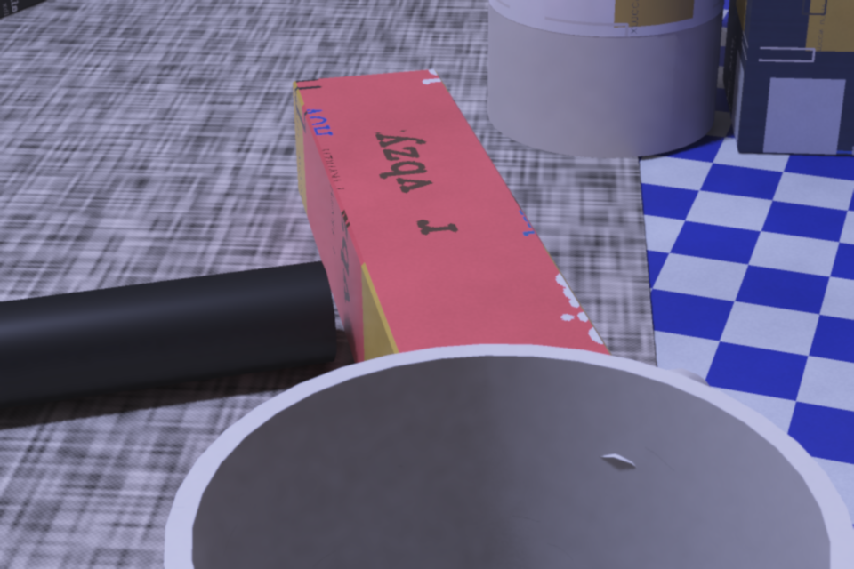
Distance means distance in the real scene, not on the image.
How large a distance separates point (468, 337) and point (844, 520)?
149 mm

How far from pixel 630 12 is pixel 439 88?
0.07 meters

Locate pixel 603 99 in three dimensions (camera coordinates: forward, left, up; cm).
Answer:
(47.5, -5.5, 5.8)

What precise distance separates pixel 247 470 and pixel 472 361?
34 millimetres

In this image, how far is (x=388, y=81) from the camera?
0.45 m

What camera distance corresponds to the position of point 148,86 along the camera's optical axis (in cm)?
54.3

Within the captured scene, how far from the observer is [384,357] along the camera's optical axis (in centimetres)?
20.3

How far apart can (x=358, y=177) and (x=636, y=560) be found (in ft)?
0.62

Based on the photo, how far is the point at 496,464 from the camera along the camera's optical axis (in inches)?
8.35

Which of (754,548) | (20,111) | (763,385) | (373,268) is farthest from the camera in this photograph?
(20,111)

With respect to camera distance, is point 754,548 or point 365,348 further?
point 365,348

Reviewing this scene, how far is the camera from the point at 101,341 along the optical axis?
1.139 ft

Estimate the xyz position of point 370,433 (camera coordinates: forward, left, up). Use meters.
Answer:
(0.204, 0.008, -0.020)

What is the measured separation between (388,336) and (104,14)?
0.34m

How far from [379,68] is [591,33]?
114mm

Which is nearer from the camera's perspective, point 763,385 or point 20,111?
point 763,385

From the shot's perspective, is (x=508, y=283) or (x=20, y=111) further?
(x=20, y=111)

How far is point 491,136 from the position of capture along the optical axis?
500mm

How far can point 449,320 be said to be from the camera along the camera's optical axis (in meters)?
0.32

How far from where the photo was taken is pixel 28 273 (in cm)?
41.8

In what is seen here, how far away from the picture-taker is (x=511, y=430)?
20.9cm

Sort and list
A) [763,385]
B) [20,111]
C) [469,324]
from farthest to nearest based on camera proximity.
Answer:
[20,111] → [763,385] → [469,324]

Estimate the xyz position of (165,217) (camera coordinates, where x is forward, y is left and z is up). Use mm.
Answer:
(449, 77, 20)
